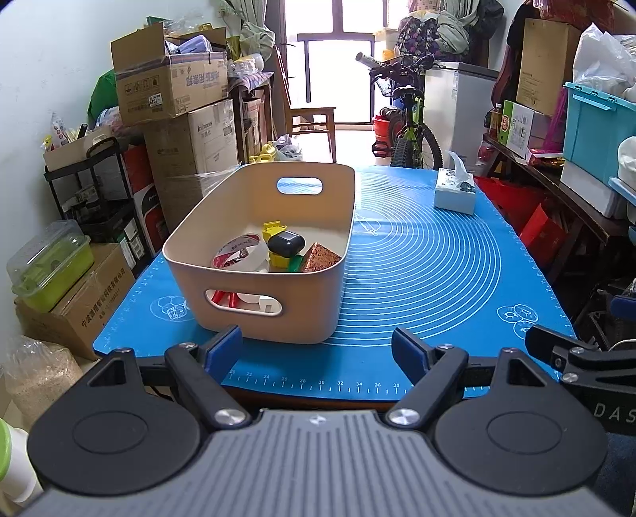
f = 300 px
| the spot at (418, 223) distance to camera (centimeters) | 55 |
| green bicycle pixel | (409, 127) |
